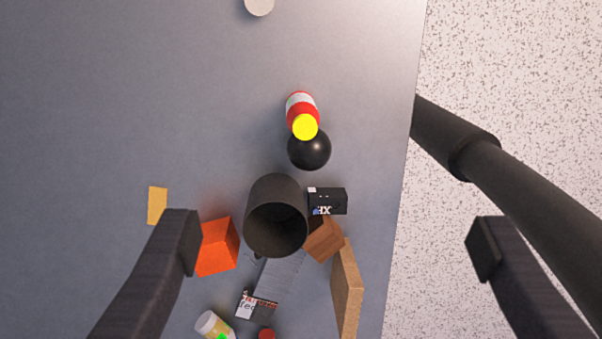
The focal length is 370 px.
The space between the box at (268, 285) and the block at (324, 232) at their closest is 0.6 centimeters.
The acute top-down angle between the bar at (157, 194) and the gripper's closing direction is 80°.
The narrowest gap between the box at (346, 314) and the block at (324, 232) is 0.8 centimeters.
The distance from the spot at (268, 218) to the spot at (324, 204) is 10.7 centimeters.
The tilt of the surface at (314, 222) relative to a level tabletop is 90°.
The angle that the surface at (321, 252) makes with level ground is 0°.
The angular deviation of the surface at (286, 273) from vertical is 90°.
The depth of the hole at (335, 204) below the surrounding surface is 0.4 centimeters.
